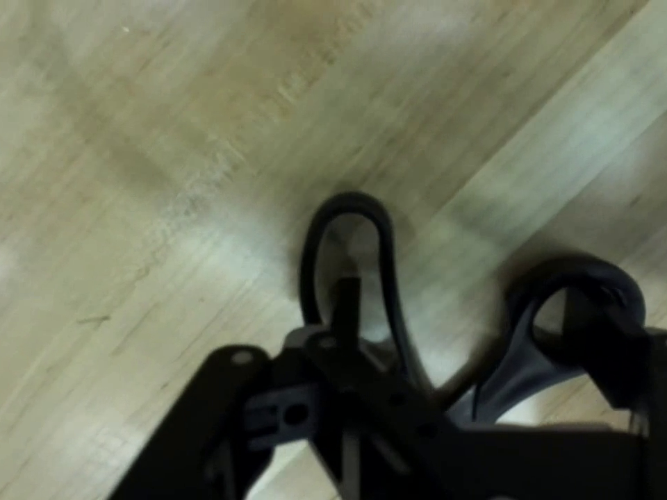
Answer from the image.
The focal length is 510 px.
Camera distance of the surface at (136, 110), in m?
I'd say 0.157 metres.

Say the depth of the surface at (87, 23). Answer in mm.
About 152 millimetres from the camera.

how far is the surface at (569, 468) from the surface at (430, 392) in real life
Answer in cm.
Approximately 9.3 centimetres.

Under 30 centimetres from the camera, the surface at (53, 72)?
Yep

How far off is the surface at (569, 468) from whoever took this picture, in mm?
Somewhere near 82 millimetres.

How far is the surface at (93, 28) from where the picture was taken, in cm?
The surface at (93, 28) sits about 15.2 centimetres away.

